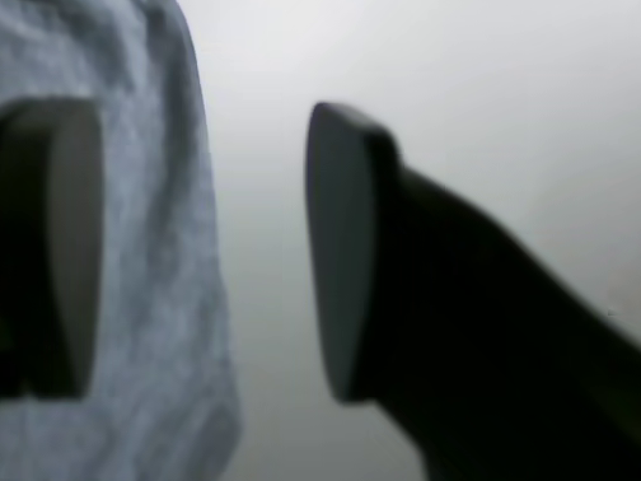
nearer the camera? the spot at (356, 368) or the spot at (111, 470)
Answer in a sentence.
=> It looks like the spot at (356, 368) is nearer.
What is the Euclidean distance between the spot at (219, 220) and the spot at (618, 177)? Report lengths in cm. Tell me briefly.
=> Just about 33.0 centimetres.
Give me the direct distance from the spot at (92, 446) to the spot at (110, 89). Report lengths in cm. Tell me briefly.
=> Close to 13.0 centimetres.
Work out how much farther the spot at (618, 177) lies from the camera than the spot at (219, 220) does. Report lengths in cm. Tell me briefly.
=> About 22.5 centimetres.
Quick one: the spot at (92, 446) or the spot at (286, 420), which is farther out from the camera? Tell me briefly.
=> Farther: the spot at (286, 420)
Checking: how far is the spot at (110, 89) from my camera right now? Report lengths in cm. Tell me briefly.
=> About 25.4 centimetres from the camera.
What is the direct line distance between the spot at (286, 420) and the spot at (356, 368)? Report lengths in cm. Tell me briefly.
=> Looks like 21.2 centimetres.
